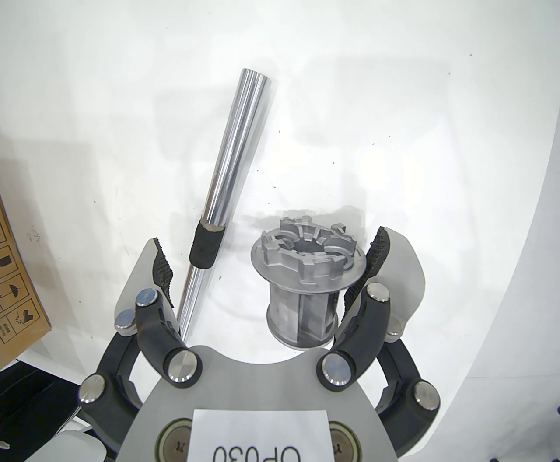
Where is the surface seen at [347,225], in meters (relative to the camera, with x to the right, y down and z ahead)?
(0.051, 0.000, 0.131)

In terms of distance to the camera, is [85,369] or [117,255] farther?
[85,369]

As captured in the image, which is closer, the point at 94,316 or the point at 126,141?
the point at 126,141

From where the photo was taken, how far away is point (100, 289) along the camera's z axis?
21.4 centimetres

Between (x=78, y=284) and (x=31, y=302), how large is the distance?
0.322 feet

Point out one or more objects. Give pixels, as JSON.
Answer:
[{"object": "grey toothed metal hub", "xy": [305, 281]}]

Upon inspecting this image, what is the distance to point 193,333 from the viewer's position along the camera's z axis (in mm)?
197

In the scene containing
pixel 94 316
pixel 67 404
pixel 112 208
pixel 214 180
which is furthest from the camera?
pixel 67 404

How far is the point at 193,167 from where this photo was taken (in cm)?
14.0

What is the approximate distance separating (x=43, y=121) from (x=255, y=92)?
17.4 centimetres

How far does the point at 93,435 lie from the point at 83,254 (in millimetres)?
548

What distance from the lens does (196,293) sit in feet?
0.53

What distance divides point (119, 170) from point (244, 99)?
0.365ft

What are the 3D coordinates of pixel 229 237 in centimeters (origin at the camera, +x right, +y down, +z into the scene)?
(-2.6, 0.8, 15.2)

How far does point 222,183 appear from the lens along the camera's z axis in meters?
0.12

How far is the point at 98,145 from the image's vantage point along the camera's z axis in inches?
5.89

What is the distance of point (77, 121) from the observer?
0.480ft

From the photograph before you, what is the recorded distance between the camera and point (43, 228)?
19.9cm
